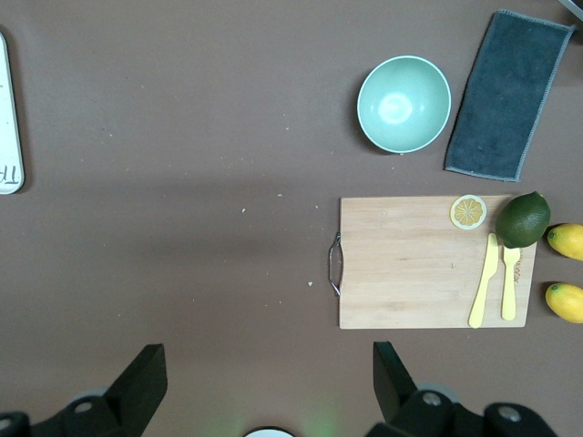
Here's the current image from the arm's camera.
The straight-line distance between the mint bowl at 404,105 and the wooden cutting board at 424,262 is 25.9 centimetres.
Looking at pixel 46,388 and the wooden cutting board at 424,262, the camera sits closer to the wooden cutting board at 424,262.
By my estimate, pixel 273,208 is 59.1 centimetres from the camera.
The mint bowl at 404,105 appears at a camera distance of 53.8 centimetres.
Of pixel 328,410 and pixel 569,192, the more distant from the viewpoint is pixel 328,410.
Between pixel 521,49 and pixel 380,419, the one that comes first in depth is pixel 521,49.
